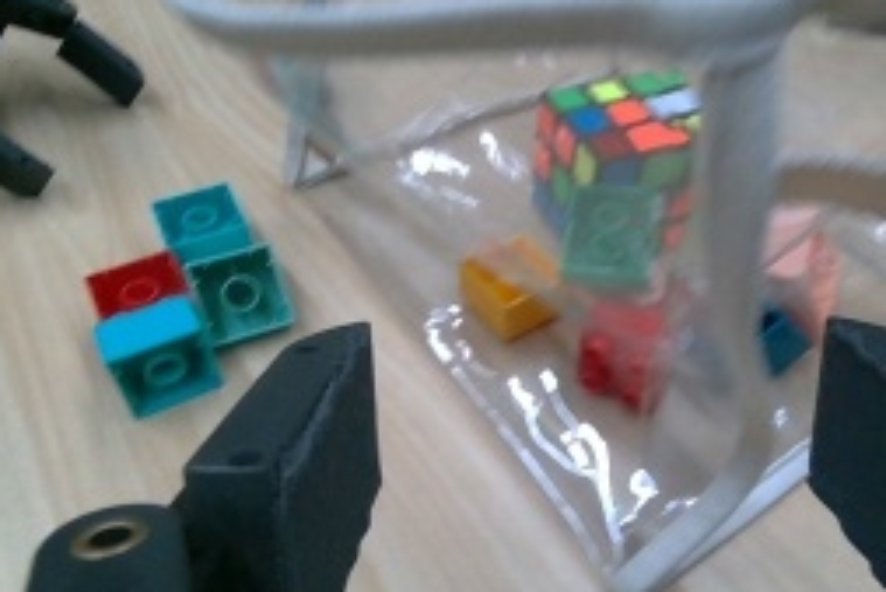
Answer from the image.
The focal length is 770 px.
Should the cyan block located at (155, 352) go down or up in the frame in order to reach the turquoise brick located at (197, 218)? up
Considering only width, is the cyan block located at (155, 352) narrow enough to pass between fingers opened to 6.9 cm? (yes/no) yes
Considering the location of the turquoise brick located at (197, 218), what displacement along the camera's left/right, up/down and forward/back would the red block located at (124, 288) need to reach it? right 1.2 cm, up 3.0 cm and forward 3.4 cm
